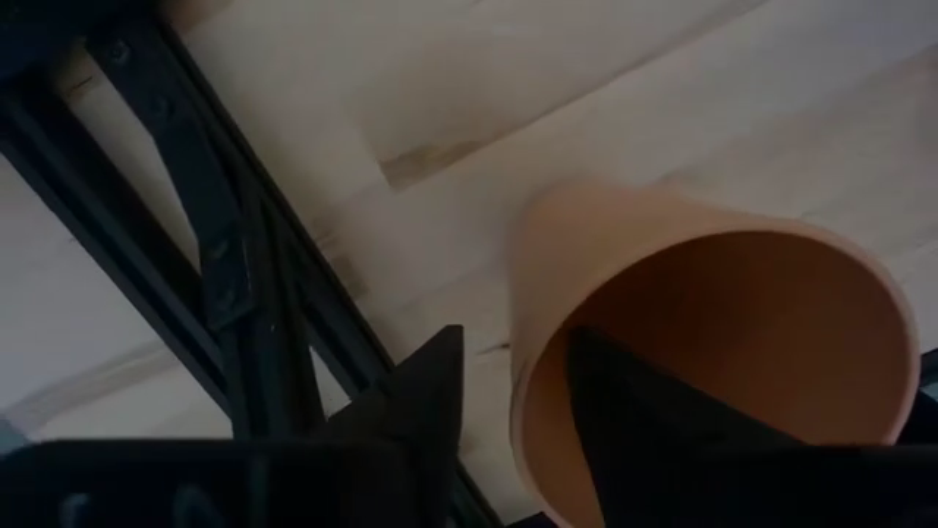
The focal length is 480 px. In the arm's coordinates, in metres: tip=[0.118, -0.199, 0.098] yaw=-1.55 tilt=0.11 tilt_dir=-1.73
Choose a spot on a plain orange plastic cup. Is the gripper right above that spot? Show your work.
Plain orange plastic cup: at (740, 295)
Spot straight below the gripper: (516, 351)
Gap right in the picture ≈ 0.078 m
Gap up in the picture ≈ -0.006 m (measured in the arm's xy plane; from this camera angle, the point appears above the landing spot)
Picture right, in the arm's axes = (cos(yaw), sin(yaw)) = (cos(-1.55), sin(-1.55)) = (0.021, -1.000)
Picture up, in the arm's axes = (-sin(yaw), cos(yaw)) = (1.000, 0.021)
Move = gap right × picture right + gap up × picture up = 0.078 × (0.021, -1.000) + (-0.006) × (1.000, 0.021) = (-0.004, -0.078) m
New position = tip + move = (0.118, -0.199) + (-0.004, -0.078) = (0.114, -0.277) m
Distance to move = √((-0.004)² + (-0.078)²) = 0.078 m
Lined up (within 0.02 m)? 0.078 ≥ 0.02, so no
